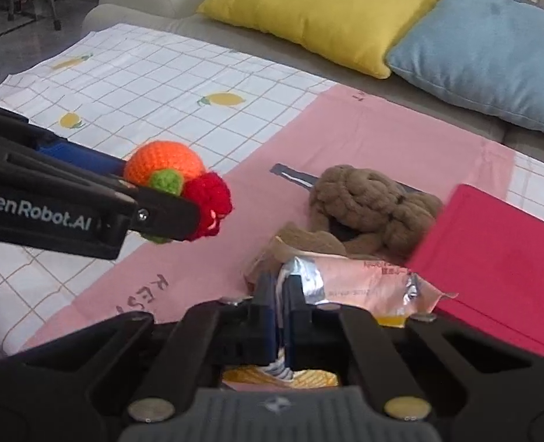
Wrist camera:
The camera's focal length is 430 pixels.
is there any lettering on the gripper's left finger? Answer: yes, there is
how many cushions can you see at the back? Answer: there are two cushions at the back.
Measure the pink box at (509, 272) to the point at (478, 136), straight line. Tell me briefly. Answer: 384 millimetres
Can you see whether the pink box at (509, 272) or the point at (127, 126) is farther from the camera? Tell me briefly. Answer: The point at (127, 126) is the more distant one.
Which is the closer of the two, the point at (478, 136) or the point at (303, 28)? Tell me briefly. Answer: It looks like the point at (478, 136) is nearer.
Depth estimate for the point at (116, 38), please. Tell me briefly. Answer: Approximately 770 millimetres.
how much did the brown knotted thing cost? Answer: i can't tell its price from the photo.
